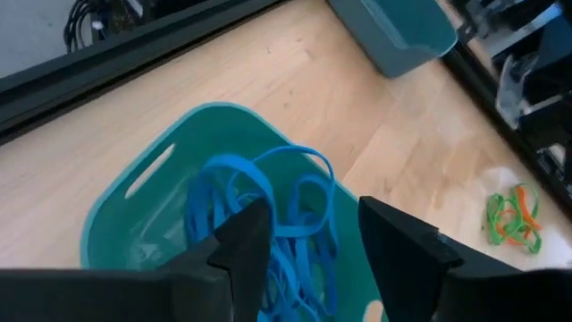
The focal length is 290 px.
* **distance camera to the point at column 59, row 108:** 15.9 centimetres.
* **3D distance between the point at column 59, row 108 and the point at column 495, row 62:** 63.4 centimetres.
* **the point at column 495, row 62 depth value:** 51.7 centimetres.
